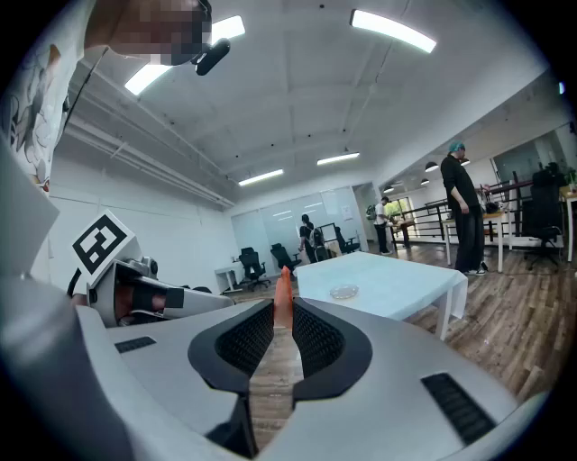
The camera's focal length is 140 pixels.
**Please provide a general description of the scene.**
The photo shows a spacious indoor workspace with white walls, strip lights on the ceiling and a wood-look floor, seen above a gripper with dark jaws. A table with a pale covering stands ahead, with office chairs and several people beyond it. A black-and-white square marker is visible on the left.

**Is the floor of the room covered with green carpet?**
No, it has a wood-look surface.

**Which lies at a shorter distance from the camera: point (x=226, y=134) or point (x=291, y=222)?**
Point (x=226, y=134)

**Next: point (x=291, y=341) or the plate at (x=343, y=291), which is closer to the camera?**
The plate at (x=343, y=291)

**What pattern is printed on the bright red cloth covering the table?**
The cloth is pale, not bright red.

